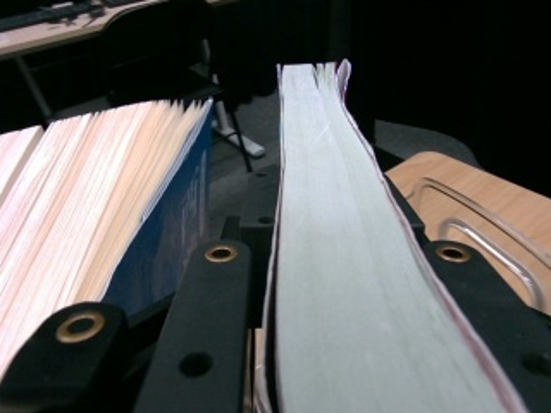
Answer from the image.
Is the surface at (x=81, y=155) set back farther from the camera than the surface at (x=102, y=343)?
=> yes
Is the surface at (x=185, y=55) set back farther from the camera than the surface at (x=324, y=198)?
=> yes
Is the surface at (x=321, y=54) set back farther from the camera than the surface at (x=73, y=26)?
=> yes
